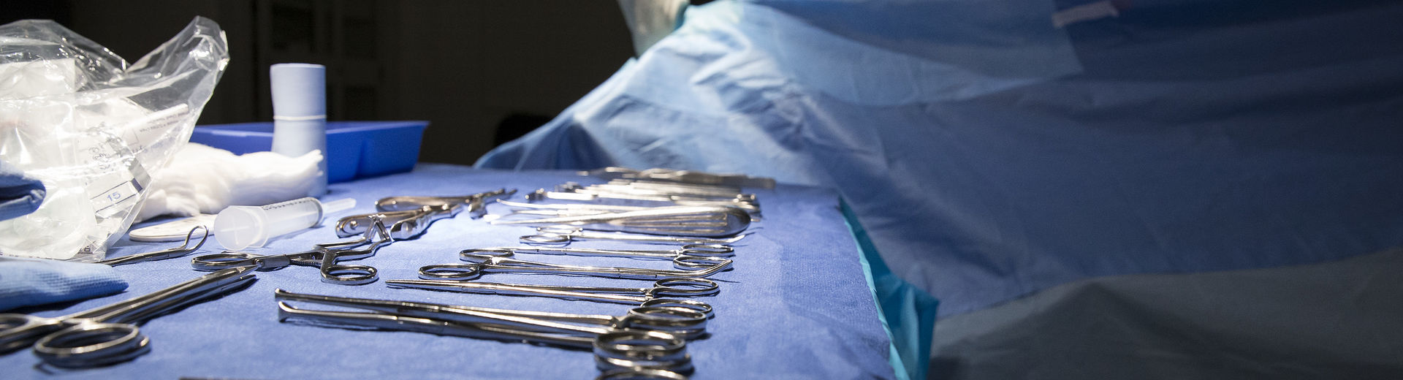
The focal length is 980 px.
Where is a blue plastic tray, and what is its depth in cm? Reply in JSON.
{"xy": [341, 146], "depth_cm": 87.0}
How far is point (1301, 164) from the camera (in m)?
0.83
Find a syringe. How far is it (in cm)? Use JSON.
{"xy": [271, 221], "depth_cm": 56.9}
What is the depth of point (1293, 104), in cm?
84.8
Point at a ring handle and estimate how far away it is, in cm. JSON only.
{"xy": [91, 345], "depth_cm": 35.0}
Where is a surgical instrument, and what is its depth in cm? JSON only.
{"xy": [526, 318], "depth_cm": 39.4}
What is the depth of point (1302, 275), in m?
0.79
